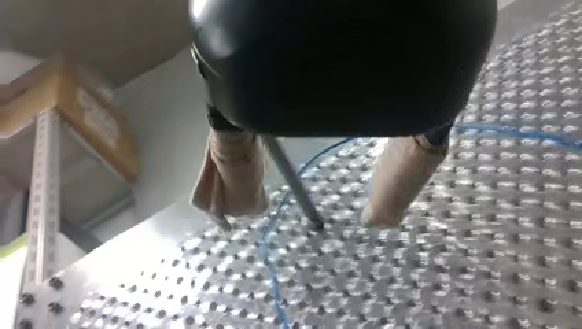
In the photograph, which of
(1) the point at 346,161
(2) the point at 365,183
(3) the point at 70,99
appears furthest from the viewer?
(3) the point at 70,99

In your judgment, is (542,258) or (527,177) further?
(527,177)

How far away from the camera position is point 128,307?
1.109 feet

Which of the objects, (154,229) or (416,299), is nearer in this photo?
(416,299)

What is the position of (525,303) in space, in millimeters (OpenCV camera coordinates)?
(129, 71, 235)

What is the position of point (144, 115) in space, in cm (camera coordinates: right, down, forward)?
(-72.6, -29.7, 201.3)

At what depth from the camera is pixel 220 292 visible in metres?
0.315

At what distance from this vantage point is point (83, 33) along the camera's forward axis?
2077mm

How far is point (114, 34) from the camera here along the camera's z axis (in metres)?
2.151

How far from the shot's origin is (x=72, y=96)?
1534 mm

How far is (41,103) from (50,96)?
3.6cm

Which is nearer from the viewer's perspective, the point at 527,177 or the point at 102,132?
the point at 527,177

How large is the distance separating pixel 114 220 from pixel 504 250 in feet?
4.999

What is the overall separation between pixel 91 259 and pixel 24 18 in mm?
2031

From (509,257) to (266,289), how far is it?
162 millimetres

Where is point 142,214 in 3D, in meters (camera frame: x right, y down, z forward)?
(-0.557, 0.135, 1.515)

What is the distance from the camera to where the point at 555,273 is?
24.0cm

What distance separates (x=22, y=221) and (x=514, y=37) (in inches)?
47.72

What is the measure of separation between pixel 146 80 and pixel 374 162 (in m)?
2.204

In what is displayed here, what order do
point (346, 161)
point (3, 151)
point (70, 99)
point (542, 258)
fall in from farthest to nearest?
point (70, 99), point (3, 151), point (346, 161), point (542, 258)

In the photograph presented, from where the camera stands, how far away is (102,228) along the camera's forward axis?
1544 mm

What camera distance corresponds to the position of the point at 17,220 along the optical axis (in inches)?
44.56

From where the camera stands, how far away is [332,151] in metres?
0.375
